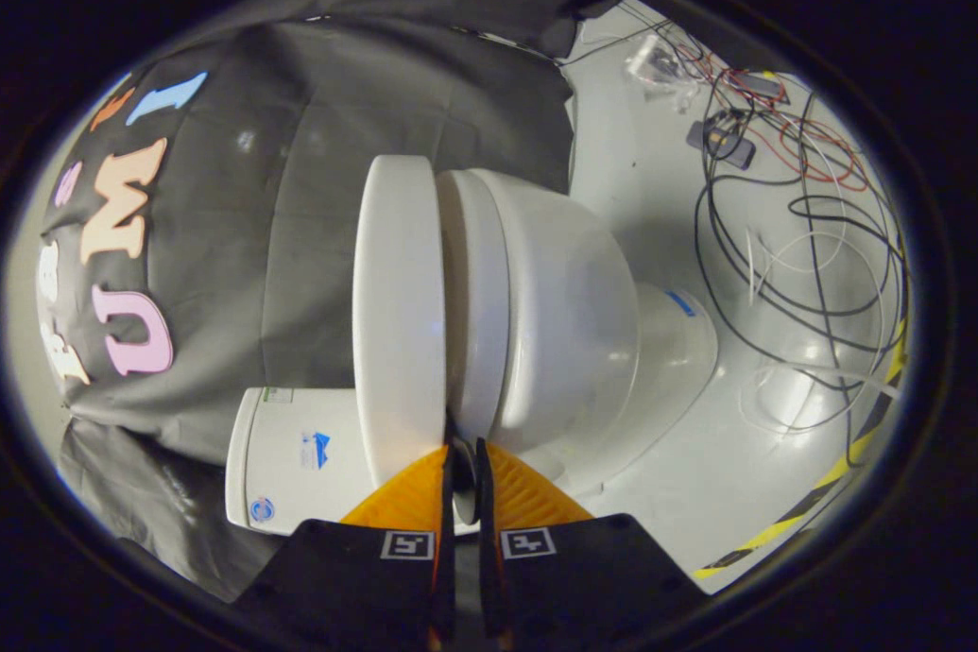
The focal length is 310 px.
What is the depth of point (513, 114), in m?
0.580
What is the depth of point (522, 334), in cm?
14.0
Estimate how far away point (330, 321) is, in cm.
66.4
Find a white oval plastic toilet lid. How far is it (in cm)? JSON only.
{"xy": [413, 392], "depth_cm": 12.4}
